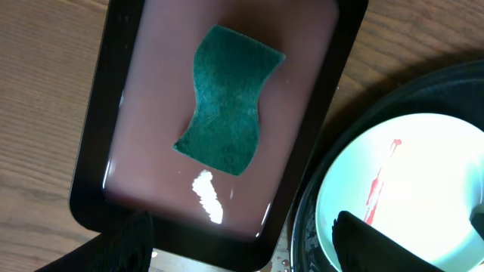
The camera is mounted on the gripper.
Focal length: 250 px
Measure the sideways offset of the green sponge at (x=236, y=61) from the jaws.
Left: 0.6 cm.
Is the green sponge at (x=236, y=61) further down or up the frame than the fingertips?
Up.
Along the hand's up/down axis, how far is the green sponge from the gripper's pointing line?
Up: 3.9 cm.
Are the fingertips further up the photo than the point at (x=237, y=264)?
Yes.
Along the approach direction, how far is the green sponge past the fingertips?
Approximately 13.5 cm.
